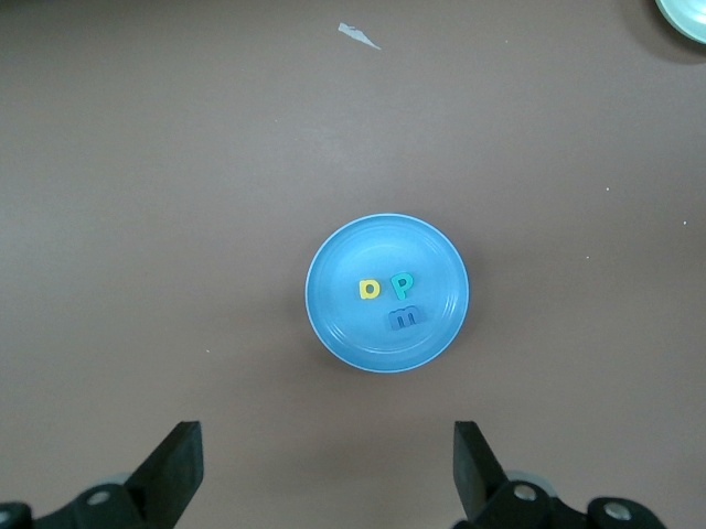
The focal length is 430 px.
### Camera distance of point column 175, row 109 (millimetres)? Digits only.
505

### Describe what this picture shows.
A blue plate holding three small colored letters sits on a plain grayish-brown surface, with two dark gripper fingers at the bottom and part of a pale aqua object in the top right corner.

### Depth of point column 300, row 418 from the viewer (millimetres)? Digits only.
566

### Has the point at column 337, row 320 got more than 200 millimeters of space between it and the camera?
yes

### how far between the point at column 337, row 320 and point column 544, row 142
I need it in millimetres. Digits only.
332

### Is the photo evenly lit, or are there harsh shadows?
The light is fairly soft and even, with only faint shadows.

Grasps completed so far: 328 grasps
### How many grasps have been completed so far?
So far, 328 grasps have been completed.

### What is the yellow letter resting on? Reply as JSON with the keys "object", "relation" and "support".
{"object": "yellow letter", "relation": "on", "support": "blue plate"}

